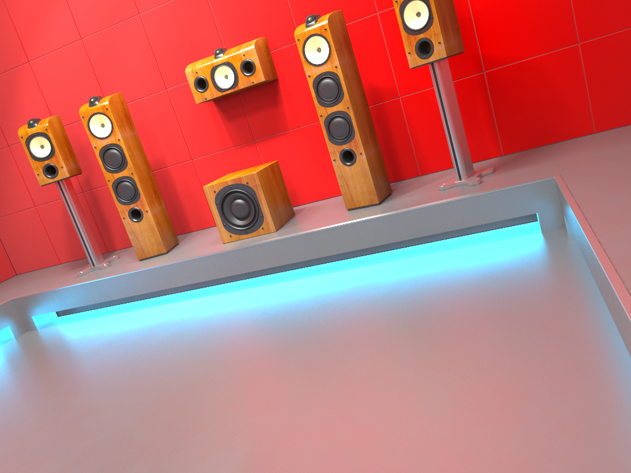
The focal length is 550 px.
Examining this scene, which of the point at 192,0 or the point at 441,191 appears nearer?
the point at 441,191

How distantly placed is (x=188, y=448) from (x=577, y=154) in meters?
2.26

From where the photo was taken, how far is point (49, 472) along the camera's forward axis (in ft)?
5.94

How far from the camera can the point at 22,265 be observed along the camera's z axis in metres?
4.60

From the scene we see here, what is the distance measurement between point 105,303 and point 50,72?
1.72m

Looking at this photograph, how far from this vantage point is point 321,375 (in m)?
1.88

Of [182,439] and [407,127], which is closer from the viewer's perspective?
[182,439]

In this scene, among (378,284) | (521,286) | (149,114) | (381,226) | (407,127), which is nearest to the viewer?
(521,286)

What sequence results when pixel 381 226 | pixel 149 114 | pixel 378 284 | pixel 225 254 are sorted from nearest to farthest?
pixel 378 284 → pixel 381 226 → pixel 225 254 → pixel 149 114

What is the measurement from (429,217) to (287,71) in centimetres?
143

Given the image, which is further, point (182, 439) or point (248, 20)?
point (248, 20)

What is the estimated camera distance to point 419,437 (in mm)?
1412

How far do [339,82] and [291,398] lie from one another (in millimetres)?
1701

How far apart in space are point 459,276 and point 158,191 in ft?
7.00

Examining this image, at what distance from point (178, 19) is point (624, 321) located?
320 centimetres

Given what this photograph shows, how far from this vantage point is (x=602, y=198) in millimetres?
1977

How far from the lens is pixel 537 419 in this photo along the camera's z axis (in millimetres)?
1342

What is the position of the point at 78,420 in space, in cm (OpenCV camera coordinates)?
(-92, 72, 213)

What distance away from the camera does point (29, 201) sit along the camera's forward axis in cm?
436

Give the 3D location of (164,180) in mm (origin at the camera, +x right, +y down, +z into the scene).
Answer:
(-1088, -403, 3946)

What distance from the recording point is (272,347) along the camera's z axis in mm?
2234

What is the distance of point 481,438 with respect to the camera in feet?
4.38

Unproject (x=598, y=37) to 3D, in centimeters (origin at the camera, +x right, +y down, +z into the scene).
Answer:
(151, -106, 292)
